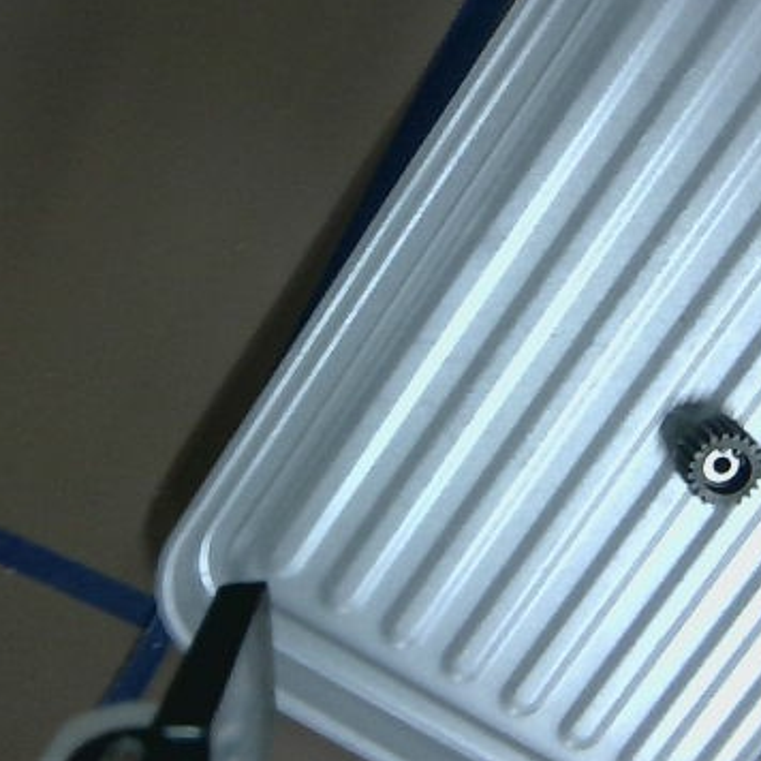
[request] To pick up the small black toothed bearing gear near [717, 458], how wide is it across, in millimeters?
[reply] 20 mm
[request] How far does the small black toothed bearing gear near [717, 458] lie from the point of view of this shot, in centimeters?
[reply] 26.3 cm
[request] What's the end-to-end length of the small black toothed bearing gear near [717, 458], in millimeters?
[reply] 28 mm
